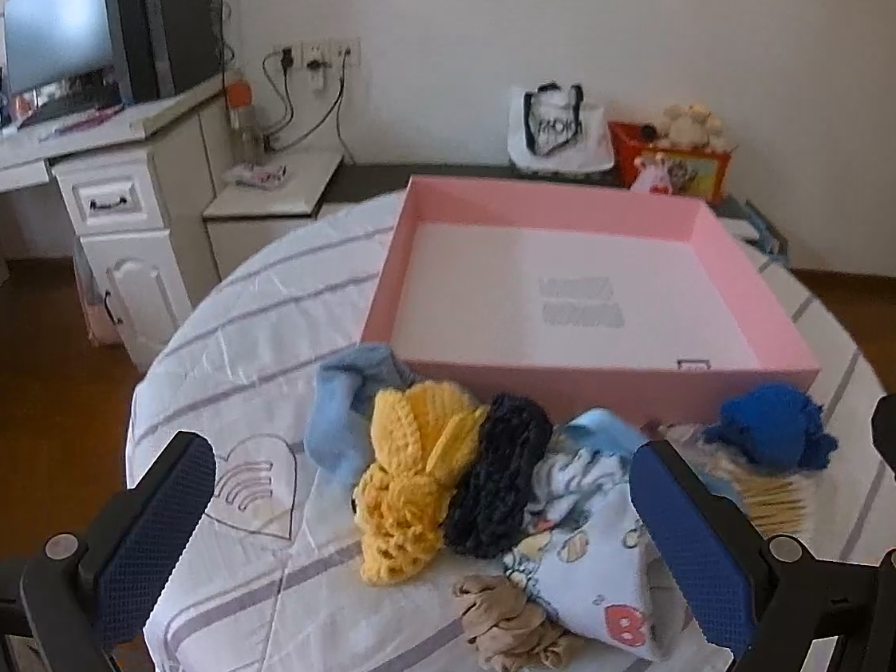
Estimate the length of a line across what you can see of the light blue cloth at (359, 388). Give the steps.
Real size ≈ 6.4 cm
Edges: (317, 465), (384, 344)
Size in pixels = √((384 − 317)² + (465 − 344)²) = 138 px
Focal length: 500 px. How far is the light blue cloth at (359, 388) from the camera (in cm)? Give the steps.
Distance from the camera = focal length × real size / size in pixels = 500 × 6.4 / 138 = 23.2 cm
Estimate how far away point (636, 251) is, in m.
0.381
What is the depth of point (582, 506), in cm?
16.5
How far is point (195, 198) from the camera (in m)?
1.120
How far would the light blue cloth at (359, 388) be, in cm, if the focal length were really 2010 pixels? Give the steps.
Distance from the camera = focal length × real size / size in pixels = 2010 × 6.4 / 138 = 93.2 cm
